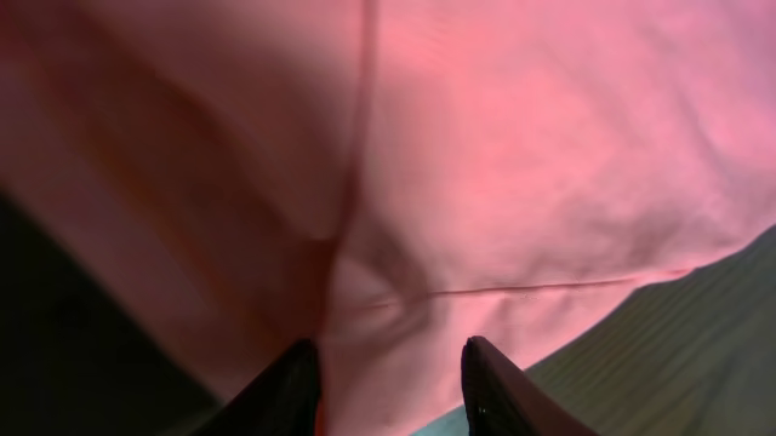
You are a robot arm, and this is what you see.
gripper tip distance to the pink cloth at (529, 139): 8 centimeters
